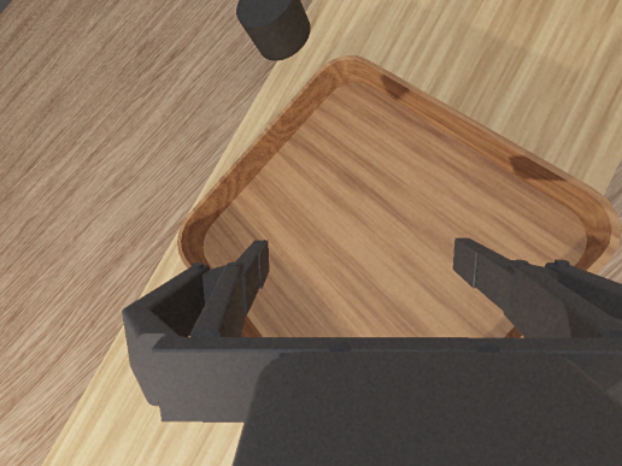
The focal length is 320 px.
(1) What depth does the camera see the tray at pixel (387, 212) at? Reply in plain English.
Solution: That's 8.9 inches.
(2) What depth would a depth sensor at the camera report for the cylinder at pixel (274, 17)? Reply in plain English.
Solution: That's 9.9 inches.
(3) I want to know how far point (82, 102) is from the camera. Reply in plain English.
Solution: I'd estimate 15.4 inches.
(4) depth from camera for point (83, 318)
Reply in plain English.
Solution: I'd say 12.2 inches.
